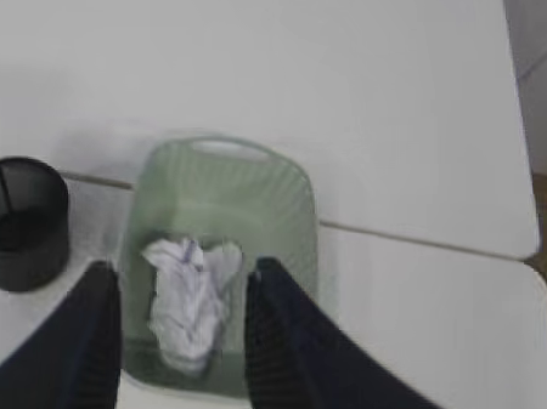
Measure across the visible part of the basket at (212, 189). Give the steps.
Actual size ~ 20.9 cm
Edge pixels: (202, 391), (236, 140)
Apparent size = sqrt((236 - 202)**2 + (391 - 140)**2) = 253 px
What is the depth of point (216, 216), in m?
0.58
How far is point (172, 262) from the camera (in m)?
0.50
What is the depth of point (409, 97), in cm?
68.5
